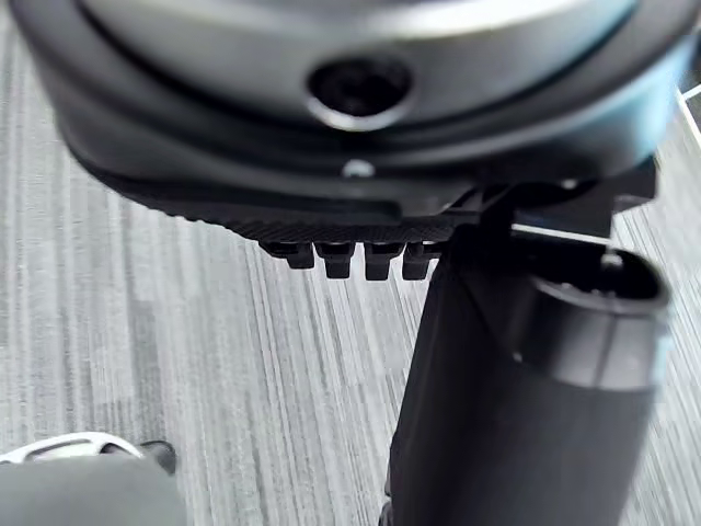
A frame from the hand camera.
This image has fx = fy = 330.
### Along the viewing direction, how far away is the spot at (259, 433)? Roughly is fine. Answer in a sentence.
Looking through the camera, the spot at (259, 433) is about 22 inches away.

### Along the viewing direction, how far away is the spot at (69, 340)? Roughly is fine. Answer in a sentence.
Looking through the camera, the spot at (69, 340) is about 20 inches away.

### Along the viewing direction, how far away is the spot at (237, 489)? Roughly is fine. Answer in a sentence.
Looking through the camera, the spot at (237, 489) is about 21 inches away.

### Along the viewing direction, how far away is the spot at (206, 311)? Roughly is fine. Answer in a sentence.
Looking through the camera, the spot at (206, 311) is about 23 inches away.

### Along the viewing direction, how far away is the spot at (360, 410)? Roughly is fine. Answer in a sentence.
Looking through the camera, the spot at (360, 410) is about 25 inches away.

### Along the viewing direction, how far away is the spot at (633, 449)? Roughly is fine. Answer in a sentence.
Looking through the camera, the spot at (633, 449) is about 2 inches away.

